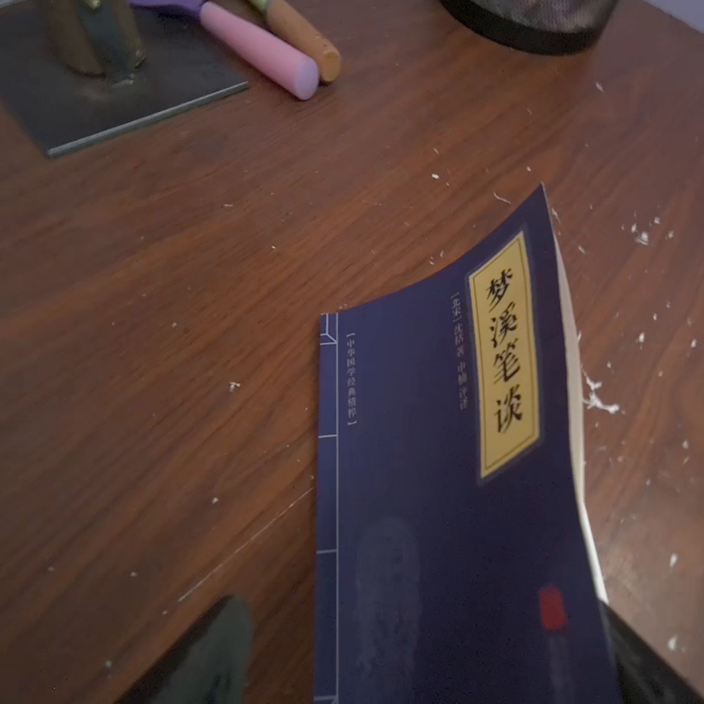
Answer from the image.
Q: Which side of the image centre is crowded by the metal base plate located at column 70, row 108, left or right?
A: left
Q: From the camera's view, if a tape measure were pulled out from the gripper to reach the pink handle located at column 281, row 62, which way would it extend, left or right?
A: left
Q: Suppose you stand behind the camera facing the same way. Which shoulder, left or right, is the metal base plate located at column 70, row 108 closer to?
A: left
